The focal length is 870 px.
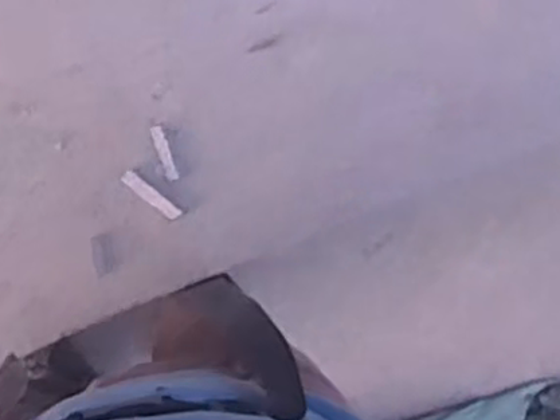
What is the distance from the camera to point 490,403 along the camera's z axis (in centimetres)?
156.8

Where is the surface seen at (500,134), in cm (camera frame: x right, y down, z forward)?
(17.2, -6.1, 73.6)

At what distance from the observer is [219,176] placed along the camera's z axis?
68.5 cm

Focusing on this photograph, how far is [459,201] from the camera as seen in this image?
1.538 meters

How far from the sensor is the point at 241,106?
69.2 centimetres

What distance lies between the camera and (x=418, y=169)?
2.386ft

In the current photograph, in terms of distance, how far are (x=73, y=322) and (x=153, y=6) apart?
0.251 metres

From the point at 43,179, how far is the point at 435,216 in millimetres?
995

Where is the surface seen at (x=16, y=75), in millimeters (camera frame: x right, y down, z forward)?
(-199, -102, 636)

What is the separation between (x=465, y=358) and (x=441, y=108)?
1.010 metres

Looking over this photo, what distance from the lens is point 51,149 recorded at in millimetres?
643

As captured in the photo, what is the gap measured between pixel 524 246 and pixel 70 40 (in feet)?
3.643

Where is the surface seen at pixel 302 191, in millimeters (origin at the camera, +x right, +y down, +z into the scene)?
(15, -15, 707)

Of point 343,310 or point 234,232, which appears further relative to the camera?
point 343,310

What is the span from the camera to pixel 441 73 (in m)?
0.723

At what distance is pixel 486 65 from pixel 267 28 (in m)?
0.176

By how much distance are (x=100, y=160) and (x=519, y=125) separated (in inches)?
13.34

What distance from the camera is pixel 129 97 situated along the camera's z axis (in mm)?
660

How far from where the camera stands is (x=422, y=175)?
0.728 meters

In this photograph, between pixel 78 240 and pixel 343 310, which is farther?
pixel 343 310
